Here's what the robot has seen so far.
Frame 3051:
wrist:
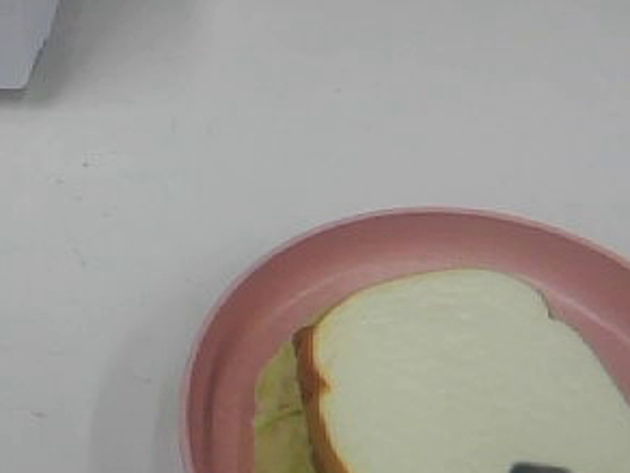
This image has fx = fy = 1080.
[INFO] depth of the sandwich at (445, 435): 14in.
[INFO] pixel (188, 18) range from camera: 23in.
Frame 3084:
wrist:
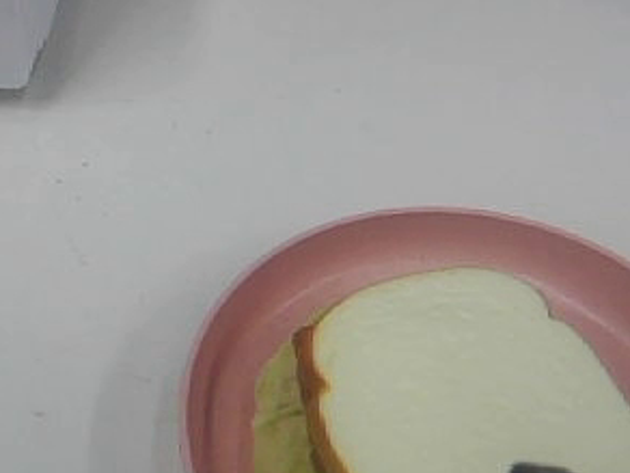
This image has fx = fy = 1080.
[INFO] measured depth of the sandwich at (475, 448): 14in.
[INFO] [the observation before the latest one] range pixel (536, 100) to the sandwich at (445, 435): 10in.
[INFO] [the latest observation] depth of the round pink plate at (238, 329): 17in.
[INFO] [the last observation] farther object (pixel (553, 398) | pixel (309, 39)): Pixel (309, 39).
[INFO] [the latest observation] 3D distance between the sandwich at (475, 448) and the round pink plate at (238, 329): 4in.
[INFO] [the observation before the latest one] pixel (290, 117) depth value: 21in.
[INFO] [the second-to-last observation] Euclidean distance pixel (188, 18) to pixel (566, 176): 9in.
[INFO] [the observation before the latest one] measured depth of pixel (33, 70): 22in.
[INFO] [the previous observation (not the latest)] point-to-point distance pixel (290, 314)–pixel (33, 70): 9in.
